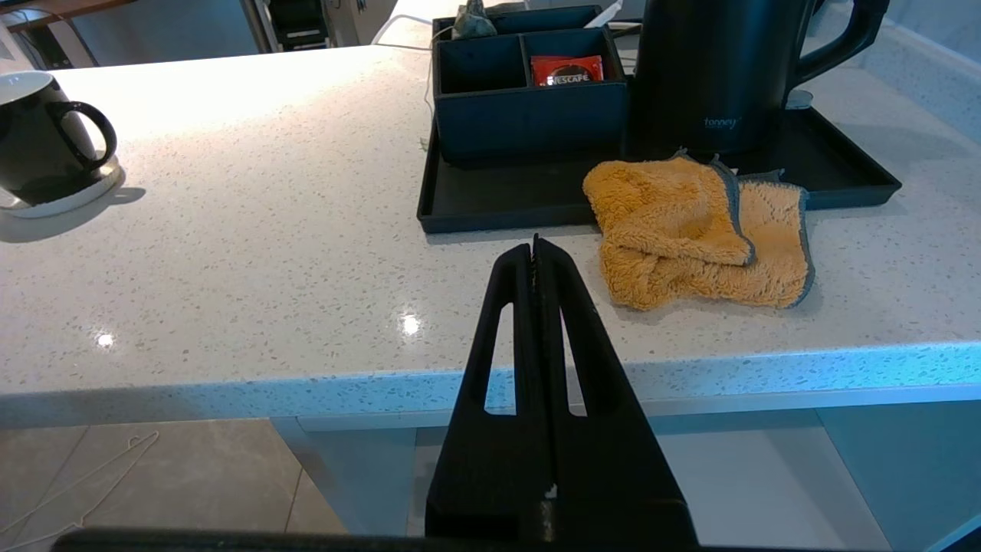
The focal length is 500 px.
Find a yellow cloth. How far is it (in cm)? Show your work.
Pixel: (693, 230)
Edges: (601, 232), (805, 228)
Span in the image = √((805 - 601)² + (232 - 228)²) = 204 px
True span ≈ 13.5 cm
Depth = focal length × true span / span in the image = 500 × 13.5 / 204 = 33.1 cm
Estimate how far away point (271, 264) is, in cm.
32.9
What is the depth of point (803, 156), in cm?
40.4
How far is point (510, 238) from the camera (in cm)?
34.1
